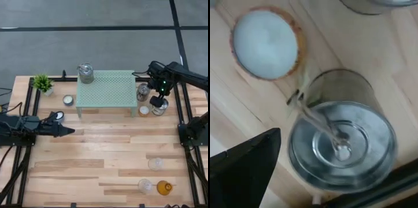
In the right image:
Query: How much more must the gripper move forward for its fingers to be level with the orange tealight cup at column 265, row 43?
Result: The orange tealight cup at column 265, row 43: 7.2 centimeters.
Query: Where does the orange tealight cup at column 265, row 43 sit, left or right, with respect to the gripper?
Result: Left, judging by the image.
